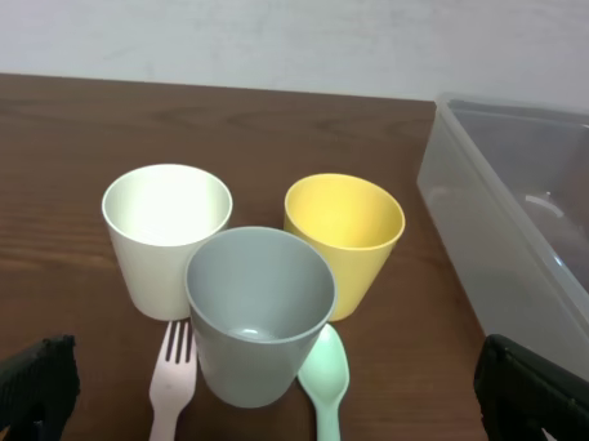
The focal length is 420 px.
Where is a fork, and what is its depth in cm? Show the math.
Location: (174, 370)
Opposite edges: (152, 381), (195, 381)
Apparent size = 195 - 152 = 43 px
True size ≈ 2.5 cm
Depth = focal length * true size / apparent size = 420 * 2.5 / 43 = 24.4 cm
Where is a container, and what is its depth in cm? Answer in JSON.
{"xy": [549, 185], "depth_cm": 44.9}
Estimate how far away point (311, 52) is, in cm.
57.5
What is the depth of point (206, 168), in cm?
43.1
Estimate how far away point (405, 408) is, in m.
0.253
